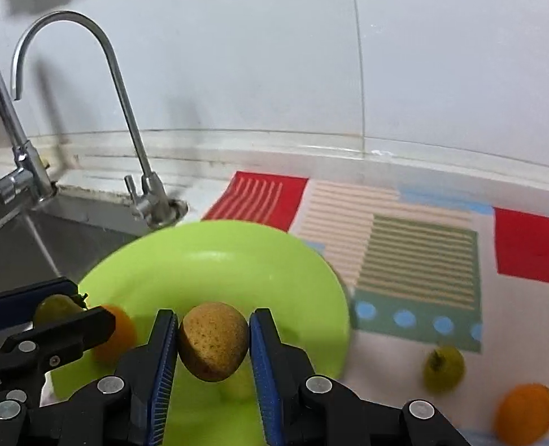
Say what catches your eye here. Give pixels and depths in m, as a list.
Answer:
- plate (236, 254): 0.301 m
- green tomato (443, 368): 0.183 m
- speckled yellow-brown fruit (212, 339): 0.108 m
- small orange (125, 333): 0.210 m

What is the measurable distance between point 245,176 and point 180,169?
10.8 centimetres

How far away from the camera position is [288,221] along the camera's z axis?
350mm

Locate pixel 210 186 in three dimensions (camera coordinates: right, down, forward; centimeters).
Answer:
(-8.0, -4.6, 43.1)

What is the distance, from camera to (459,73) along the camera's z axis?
277 mm

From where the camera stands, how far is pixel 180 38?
1.167 ft

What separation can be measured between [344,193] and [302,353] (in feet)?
0.92

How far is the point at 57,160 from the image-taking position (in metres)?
0.56

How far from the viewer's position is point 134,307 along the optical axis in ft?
0.86

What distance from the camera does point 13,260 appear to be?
1.239 ft

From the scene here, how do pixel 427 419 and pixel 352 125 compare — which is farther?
pixel 352 125

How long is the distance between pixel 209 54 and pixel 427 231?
297mm

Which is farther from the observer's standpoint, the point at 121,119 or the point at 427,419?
the point at 121,119

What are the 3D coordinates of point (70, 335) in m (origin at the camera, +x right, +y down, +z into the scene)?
(-0.084, 0.048, 0.122)

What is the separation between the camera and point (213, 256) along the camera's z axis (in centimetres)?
30.4

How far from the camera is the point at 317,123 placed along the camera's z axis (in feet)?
1.21

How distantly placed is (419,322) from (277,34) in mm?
295

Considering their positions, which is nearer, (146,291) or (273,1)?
(146,291)
